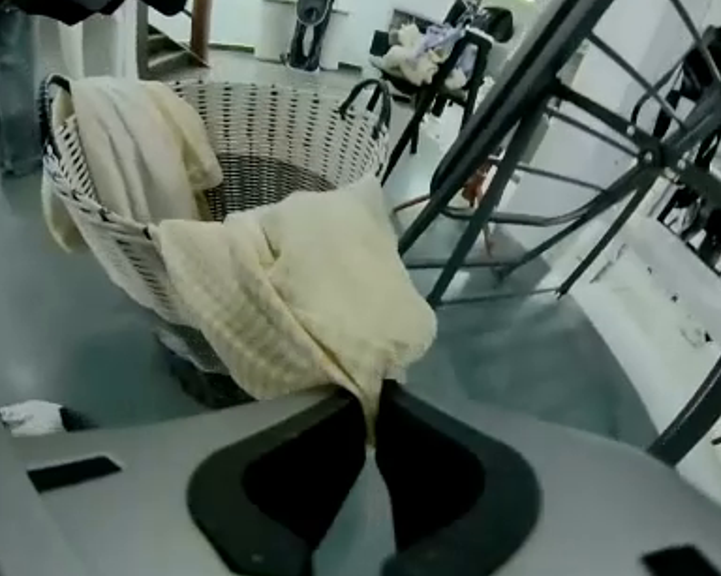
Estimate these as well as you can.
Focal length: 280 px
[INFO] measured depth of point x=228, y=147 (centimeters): 47.3
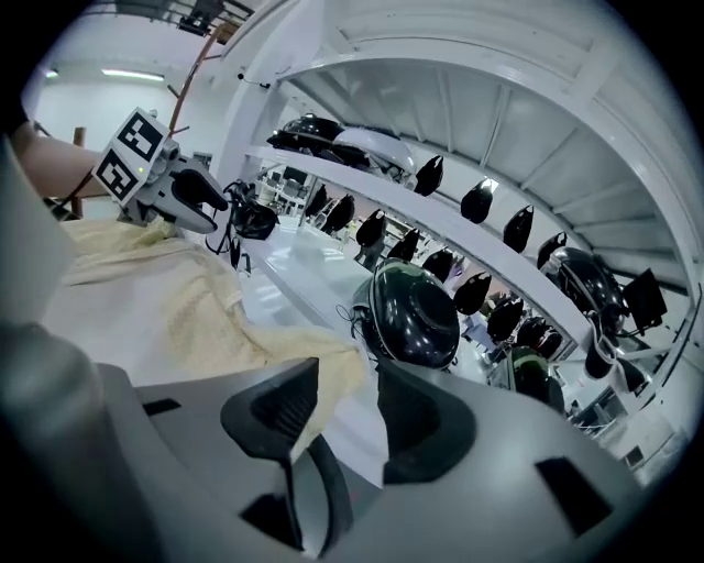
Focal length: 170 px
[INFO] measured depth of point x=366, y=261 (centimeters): 299.9
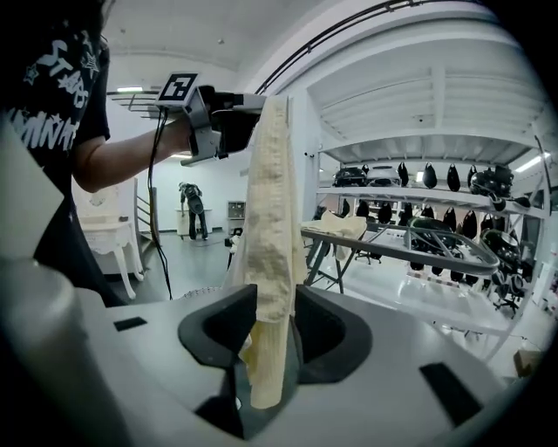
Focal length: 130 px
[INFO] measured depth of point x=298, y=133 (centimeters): 130.6
